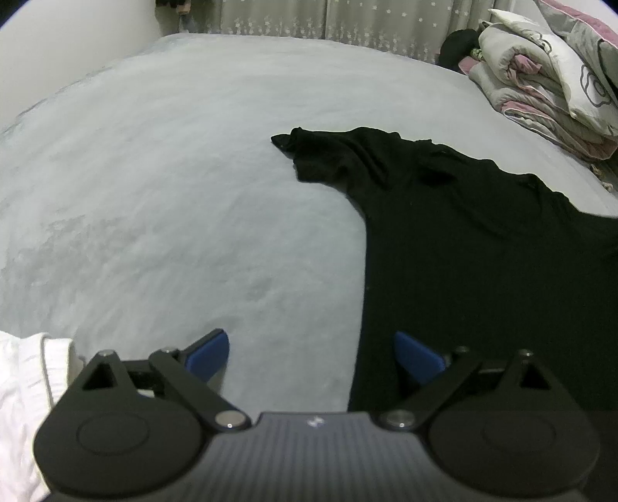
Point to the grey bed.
174,174
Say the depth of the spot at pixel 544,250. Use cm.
around 24.0 cm
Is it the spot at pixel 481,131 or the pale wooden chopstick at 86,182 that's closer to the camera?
not in view
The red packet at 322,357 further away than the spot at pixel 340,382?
not in frame
